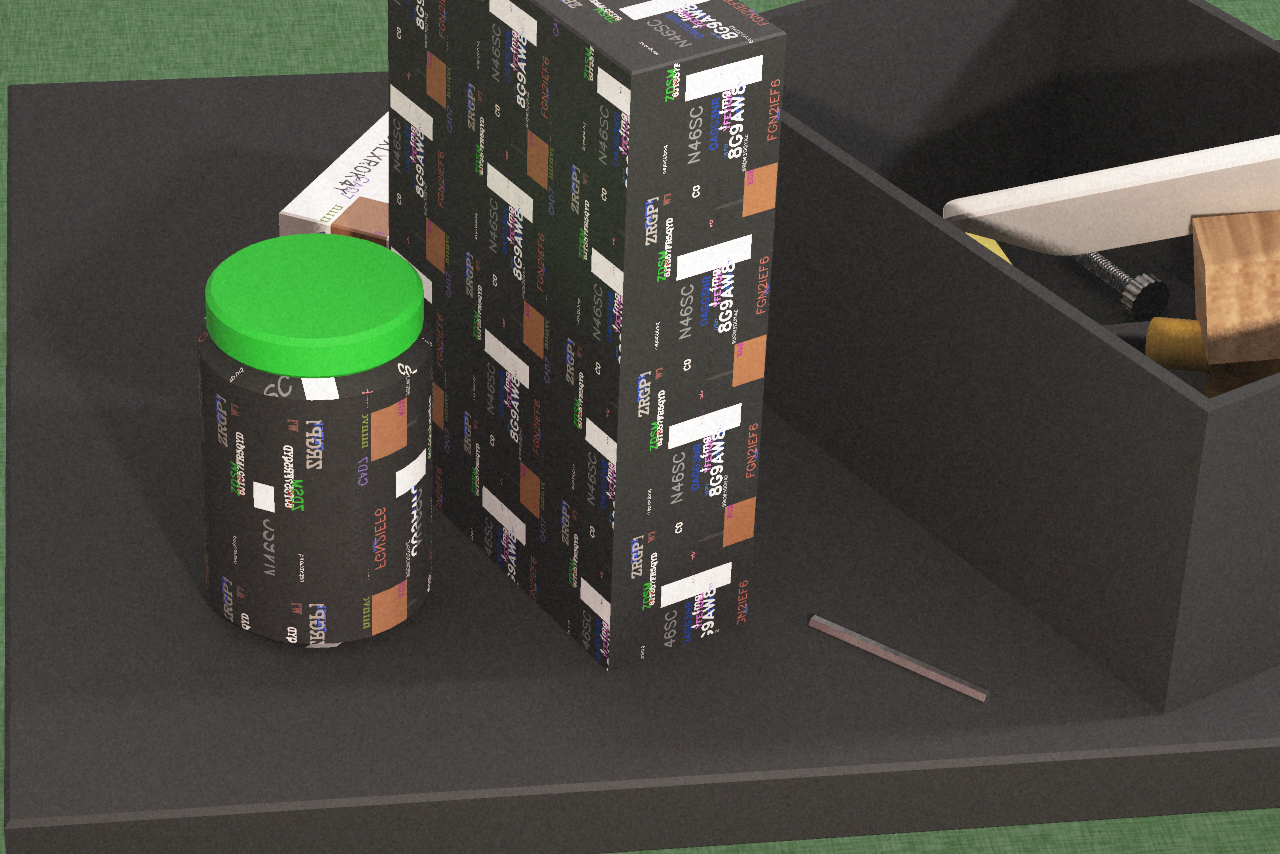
As for the jar seen at (316, 439) and the spot at pixel (383, 211), the farther away is the spot at pixel (383, 211).
In the depth comparison of the bolt seen at (1134, 292) and the box seen at (594, 294), the closer one is the box.
The camera is separated from the spot at pixel (369, 574) by 117.0 cm.
The direct distance between the bolt seen at (1134, 292) and the box seen at (594, 294) works out to 32.6 cm.
From where the picture was taken, the spot at pixel (1200, 380) is about 134.6 cm away.
The camera sees the spot at pixel (565, 394) at a depth of 115.2 cm.
From the look of it, the spot at pixel (1210, 467) is 112.2 cm from the camera.
